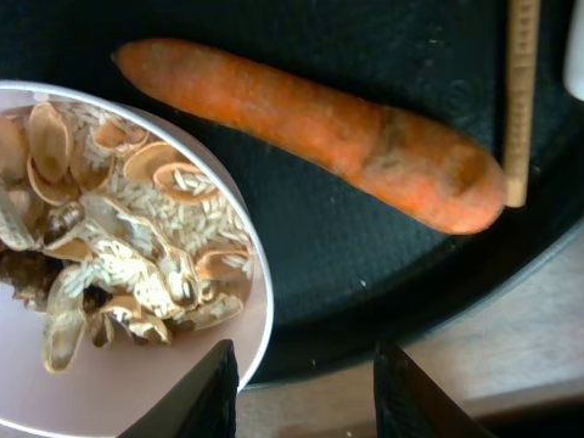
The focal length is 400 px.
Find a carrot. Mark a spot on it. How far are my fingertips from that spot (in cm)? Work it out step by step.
Where the fingertips would meet: pixel (304, 359), depth ≈ 9.5 cm
Carrot: pixel (398, 156), depth ≈ 11.7 cm
Forward = object depth - fingertip depth = 11.7 - 9.5 = 2.2 cm
Right of the fingertips ≈ 2.8 cm
Down from the fingertips ≈ -5.3 cm
Straight-line distance = √(forward² + right² + down²) = √(2.2² + 2.8² + (-5.3)²) = 6.4 cm
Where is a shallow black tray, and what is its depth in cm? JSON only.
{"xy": [376, 278], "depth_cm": 16.8}
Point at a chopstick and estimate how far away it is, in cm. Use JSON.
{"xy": [520, 144], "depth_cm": 13.8}
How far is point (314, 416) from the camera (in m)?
0.208
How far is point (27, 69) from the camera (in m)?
0.131
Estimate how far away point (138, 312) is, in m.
0.132
